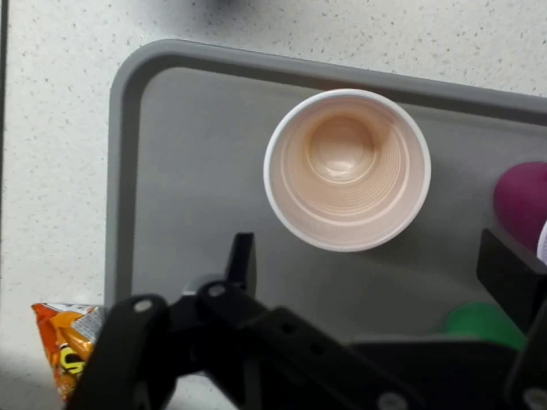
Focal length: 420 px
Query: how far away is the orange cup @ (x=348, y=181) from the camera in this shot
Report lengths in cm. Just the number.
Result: 34.5
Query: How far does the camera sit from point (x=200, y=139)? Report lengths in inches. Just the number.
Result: 14.2
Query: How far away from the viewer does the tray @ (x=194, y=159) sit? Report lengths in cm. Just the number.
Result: 36.6
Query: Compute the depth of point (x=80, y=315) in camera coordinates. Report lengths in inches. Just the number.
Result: 15.2
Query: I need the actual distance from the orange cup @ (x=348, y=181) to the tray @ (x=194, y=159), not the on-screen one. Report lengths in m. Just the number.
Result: 0.136
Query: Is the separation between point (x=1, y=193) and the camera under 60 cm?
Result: Yes.
